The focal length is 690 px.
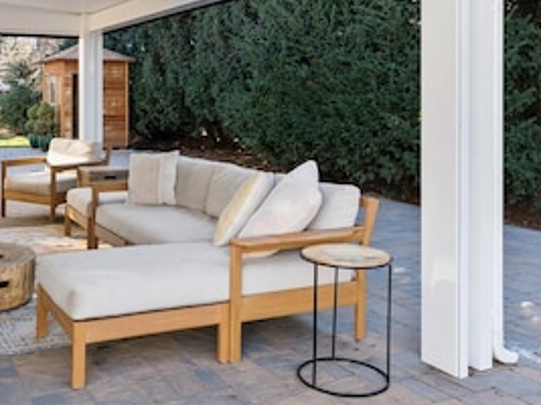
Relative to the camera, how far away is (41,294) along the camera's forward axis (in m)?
3.87

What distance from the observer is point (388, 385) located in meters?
3.59

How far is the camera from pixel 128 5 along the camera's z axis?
804cm

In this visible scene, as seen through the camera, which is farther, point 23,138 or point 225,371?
point 23,138

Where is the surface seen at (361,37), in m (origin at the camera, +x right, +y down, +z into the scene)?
(1.15, -2.11, 8.78)

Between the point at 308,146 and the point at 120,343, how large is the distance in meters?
6.21

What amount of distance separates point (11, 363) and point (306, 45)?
7.10m

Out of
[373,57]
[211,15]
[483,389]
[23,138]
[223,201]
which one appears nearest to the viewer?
[483,389]

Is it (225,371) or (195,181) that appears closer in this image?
(225,371)

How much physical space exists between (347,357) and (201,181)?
2127mm

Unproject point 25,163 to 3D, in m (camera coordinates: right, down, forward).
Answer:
(-2.74, -0.43, 7.48)

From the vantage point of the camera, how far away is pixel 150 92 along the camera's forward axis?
1451 centimetres

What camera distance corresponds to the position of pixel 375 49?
8775 mm

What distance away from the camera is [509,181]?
25.7 ft

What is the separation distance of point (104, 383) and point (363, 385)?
1250mm

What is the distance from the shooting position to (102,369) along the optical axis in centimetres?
361

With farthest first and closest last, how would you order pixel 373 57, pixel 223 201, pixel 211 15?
1. pixel 211 15
2. pixel 373 57
3. pixel 223 201

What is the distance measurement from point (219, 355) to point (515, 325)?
1.89 metres

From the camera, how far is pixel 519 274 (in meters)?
5.76

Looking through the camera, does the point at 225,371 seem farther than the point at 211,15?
No

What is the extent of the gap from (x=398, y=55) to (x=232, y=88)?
4063 millimetres

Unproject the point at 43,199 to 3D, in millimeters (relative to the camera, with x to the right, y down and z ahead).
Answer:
(-2466, -31, 7340)

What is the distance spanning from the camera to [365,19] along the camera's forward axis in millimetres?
8727
